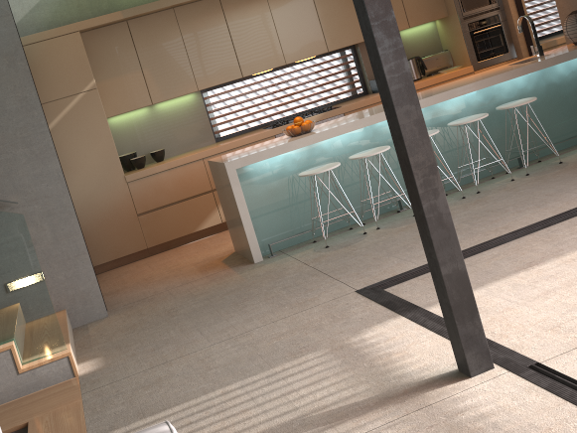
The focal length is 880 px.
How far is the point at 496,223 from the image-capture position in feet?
21.2

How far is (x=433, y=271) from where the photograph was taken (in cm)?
398

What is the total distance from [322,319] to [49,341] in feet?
5.99

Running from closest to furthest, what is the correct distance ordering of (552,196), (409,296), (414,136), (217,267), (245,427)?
(414,136) → (245,427) → (409,296) → (552,196) → (217,267)

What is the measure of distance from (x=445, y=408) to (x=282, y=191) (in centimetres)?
415

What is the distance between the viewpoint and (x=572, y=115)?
332 inches

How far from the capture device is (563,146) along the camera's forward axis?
844cm

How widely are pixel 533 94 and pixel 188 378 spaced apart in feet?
15.7

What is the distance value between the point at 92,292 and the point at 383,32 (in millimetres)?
4251

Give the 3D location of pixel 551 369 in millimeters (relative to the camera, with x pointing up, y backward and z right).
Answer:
(-651, -3828, 1125)

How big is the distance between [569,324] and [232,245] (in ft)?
15.5

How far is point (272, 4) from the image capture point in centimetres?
968

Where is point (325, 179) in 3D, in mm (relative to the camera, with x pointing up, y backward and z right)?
(334, -7826, 327)

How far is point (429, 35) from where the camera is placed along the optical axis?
10.6 metres

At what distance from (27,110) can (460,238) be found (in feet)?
11.5

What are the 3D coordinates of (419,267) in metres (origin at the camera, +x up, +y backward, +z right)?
(-0.34, -5.93, 0.88)

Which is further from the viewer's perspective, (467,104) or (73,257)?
(467,104)

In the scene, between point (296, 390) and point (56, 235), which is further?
point (56, 235)

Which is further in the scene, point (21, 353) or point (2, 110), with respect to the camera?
point (2, 110)

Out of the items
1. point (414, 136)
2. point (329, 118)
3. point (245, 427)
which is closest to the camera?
point (414, 136)

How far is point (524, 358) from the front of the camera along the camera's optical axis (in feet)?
13.2

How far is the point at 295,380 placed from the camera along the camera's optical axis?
4596 millimetres

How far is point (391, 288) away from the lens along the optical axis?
5740 mm
